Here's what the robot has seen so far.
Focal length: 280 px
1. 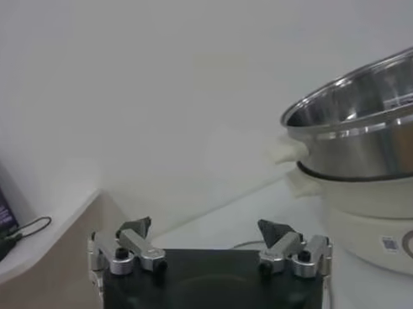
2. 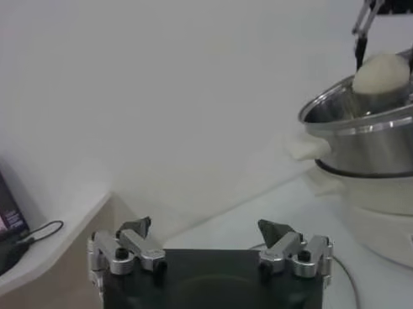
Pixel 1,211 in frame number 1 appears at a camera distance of 29.6 inches.
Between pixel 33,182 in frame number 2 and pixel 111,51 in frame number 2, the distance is 17.1 inches.
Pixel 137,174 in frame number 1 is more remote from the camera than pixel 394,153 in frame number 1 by 18.3 inches.
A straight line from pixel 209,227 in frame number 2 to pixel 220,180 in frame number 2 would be 5.1 inches long.
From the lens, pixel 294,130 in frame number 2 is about 28.2 inches away.
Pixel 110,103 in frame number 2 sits 27.9 inches from the camera.
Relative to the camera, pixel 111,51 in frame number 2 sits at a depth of 26.8 inches.
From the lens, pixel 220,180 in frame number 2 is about 29.6 inches away.
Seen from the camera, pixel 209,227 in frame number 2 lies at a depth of 28.9 inches.
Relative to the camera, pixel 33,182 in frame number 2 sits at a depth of 30.2 inches.
